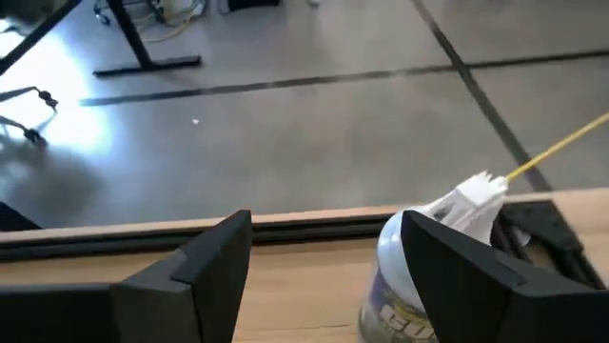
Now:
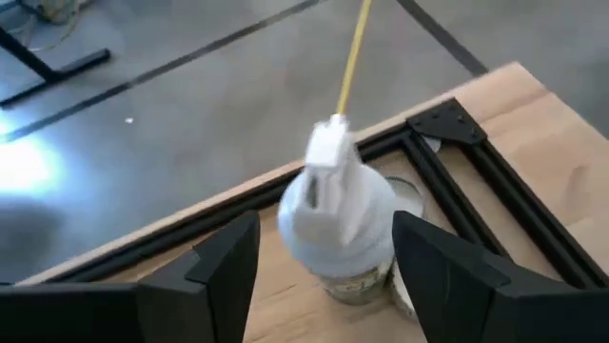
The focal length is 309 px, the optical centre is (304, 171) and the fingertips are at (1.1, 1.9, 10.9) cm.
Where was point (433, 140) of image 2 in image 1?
[522, 233]
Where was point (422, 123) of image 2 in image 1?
[513, 213]
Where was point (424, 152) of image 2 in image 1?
[511, 241]
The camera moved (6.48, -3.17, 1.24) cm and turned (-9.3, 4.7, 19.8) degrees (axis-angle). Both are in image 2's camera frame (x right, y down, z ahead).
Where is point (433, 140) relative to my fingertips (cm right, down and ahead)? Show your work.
Match in image 1: (522, 233)
Lens distortion: small
Without the rotation = (522, 233) rotated by (9.3, -4.7, -19.8) degrees = (486, 112)
Disparity in x = 486 - 433 = 53 px
Pixels from centre = 486 - 304 = 182 px
Depth = (focal length * move right - pixels from centre * move ahead) / disparity = (309 * 6.48 - 182 * 1.24) / 53 = (2002.32 - 225.68) / 53 = 1776.64 / 53 = 33.5 cm
Right of the camera = (x - centre x) * depth / focal length = (433 - 304) * 33.5 / 309 = 14.0 cm
Down from the camera = (y - centre y) * depth / focal length = (140 - 171) * 33.5 / 309 = -3.4 cm
From the fingertips = (right, down, depth) - fingertips = (14.0, -3.4, 33.5) - (1.1, 1.9, 10.9) = (12.9, -5.3, 22.6) cm
Would closing now pinch that exact spot? no
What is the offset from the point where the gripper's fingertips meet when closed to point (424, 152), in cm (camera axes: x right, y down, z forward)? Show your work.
Match in image 1: (511, 241)
Lens distortion: small
Without the rotation = (511, 241) rotated by (9.3, -4.7, -19.8) degrees = (478, 123)
Disparity in x = 478 - 424 = 54 px
Pixels from centre = 478 - 304 = 174 px
Depth = (focal length * move right - pixels from centre * move ahead) / disparity = (309 * 6.48 - 174 * 1.24) / 54 = (2002.32 - 215.76) / 54 = 1786.56 / 54 = 33.1 cm
Right of the camera = (x - centre x) * depth / focal length = (424 - 304) * 33.1 / 309 = 12.9 cm
Down from the camera = (y - centre y) * depth / focal length = (152 - 171) * 33.1 / 309 = -2.0 cm
From the fingertips = (right, down, depth) - fingertips = (12.9, -2.0, 33.1) - (1.1, 1.9, 10.9) = (11.8, -3.9, 22.2) cm
Would closing now pinch that exact spot? no
